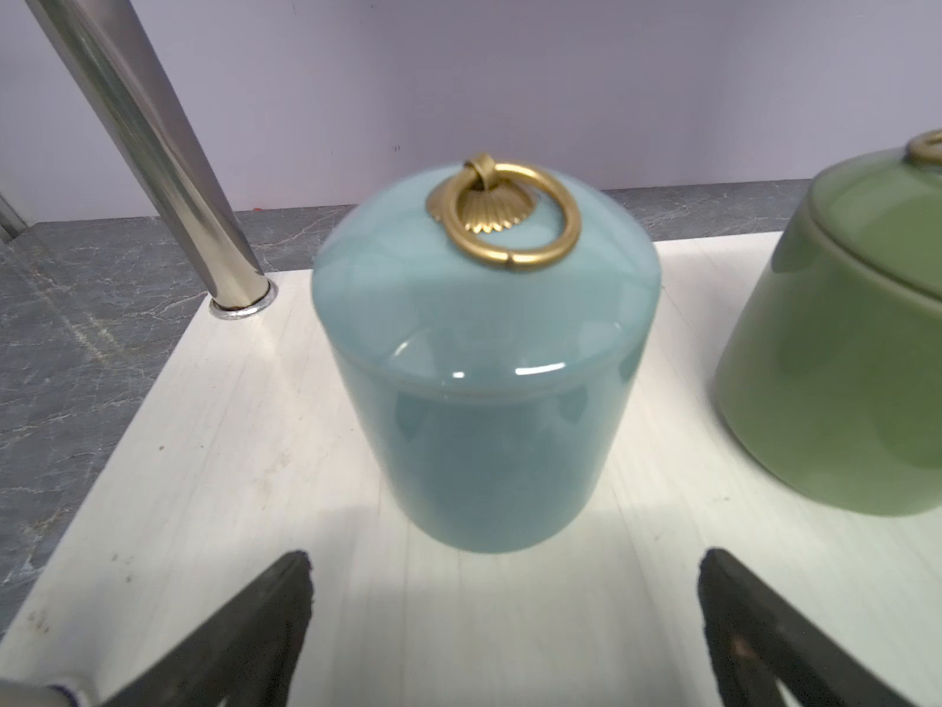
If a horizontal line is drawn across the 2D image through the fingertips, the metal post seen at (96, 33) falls above it.
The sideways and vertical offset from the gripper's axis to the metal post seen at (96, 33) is 123 millimetres to the left and 114 millimetres up.
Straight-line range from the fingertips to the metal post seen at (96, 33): 189 millimetres.
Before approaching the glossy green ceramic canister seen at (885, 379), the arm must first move 93 millimetres to the right and 39 millimetres up.
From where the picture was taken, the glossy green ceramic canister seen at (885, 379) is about 94 millimetres away.
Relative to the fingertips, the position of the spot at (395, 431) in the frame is higher.
